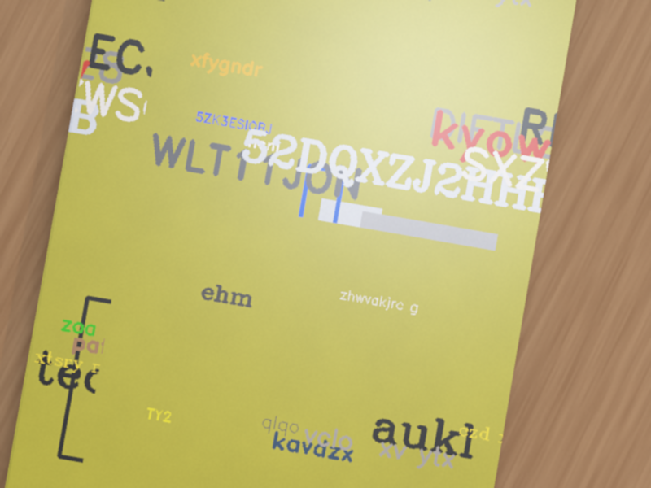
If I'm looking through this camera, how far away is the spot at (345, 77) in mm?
468 mm
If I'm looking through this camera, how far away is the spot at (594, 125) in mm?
488 mm
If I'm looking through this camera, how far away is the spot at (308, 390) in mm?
465 mm
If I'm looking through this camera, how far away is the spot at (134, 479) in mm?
464 mm
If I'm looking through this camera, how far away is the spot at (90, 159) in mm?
467 mm
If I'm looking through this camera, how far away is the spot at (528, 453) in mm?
484 mm
